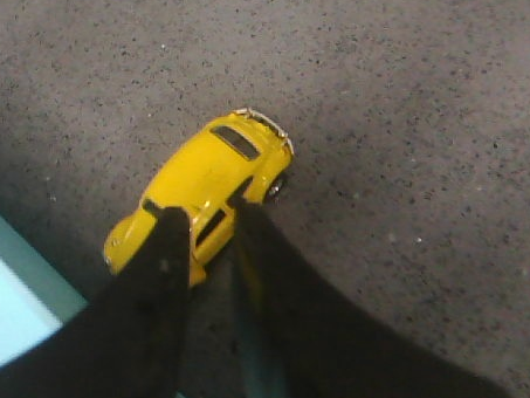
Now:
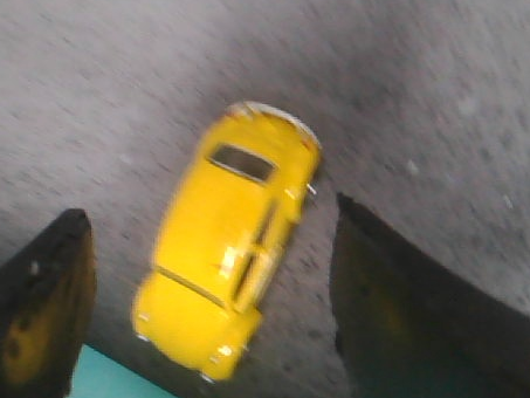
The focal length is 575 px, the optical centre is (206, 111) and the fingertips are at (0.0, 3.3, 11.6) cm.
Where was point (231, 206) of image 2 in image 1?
[218, 168]
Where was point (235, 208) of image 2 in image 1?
[221, 171]
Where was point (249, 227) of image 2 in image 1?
[227, 188]
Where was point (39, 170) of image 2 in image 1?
[58, 115]
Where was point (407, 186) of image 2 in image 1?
[348, 209]
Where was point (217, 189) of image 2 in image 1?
[212, 152]
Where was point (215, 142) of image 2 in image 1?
[217, 123]
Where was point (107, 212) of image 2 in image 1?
[103, 163]
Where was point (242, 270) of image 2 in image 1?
[212, 220]
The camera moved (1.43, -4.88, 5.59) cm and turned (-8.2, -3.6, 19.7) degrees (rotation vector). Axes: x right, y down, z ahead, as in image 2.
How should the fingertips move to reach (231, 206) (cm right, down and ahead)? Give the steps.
In image 1: (218, 168)
Lens distortion: small
Corrected for the turn = (218, 168) rotated by (8.2, 3.6, -19.7) degrees = (258, 74)
Parallax in y = 74 - 206 = -132 px
Pixels from centre = 74 - 111 = -37 px
Depth = (focal length · move down - pixels from centre · move ahead) / parallax = (575 · (-4.88) - (-37) · 5.59) / (-132) = (-2806 - (-206.83)) / (-132) = -2599.17 / (-132) = 19.7 cm
Right of the camera = (x - centre x) · depth / focal length = (231 - 206) · 19.7 / 575 = 0.9 cm
Down from the camera = (y - centre y) · depth / focal length = (206 - 111) · 19.7 / 575 = 3.3 cm
From the fingertips = (right, down, depth) - fingertips = (0.9, 3.3, 19.7) - (0.0, 3.3, 11.6) = (0.9, 0.0, 8.1) cm
Between the fingers? no
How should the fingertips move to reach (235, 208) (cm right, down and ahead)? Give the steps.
In image 1: (221, 171)
Lens distortion: small
Corrected for the turn = (221, 171) rotated by (8.2, 3.6, -19.7) degrees = (262, 75)
Parallax in y = 75 - 208 = -133 px
Pixels from centre = 75 - 111 = -36 px
Depth = (focal length · move down - pixels from centre · move ahead) / parallax = (575 · (-4.88) - (-36) · 5.59) / (-133) = (-2806 - (-201.24)) / (-133) = -2604.76 / (-133) = 19.6 cm
Right of the camera = (x - centre x) · depth / focal length = (235 - 206) · 19.6 / 575 = 1.0 cm
Down from the camera = (y - centre y) · depth / focal length = (208 - 111) · 19.6 / 575 = 3.3 cm
From the fingertips = (right, down, depth) - fingertips = (1.0, 3.3, 19.6) - (0.0, 3.3, 11.6) = (1.0, 0.0, 8.0) cm
Between the fingers? no
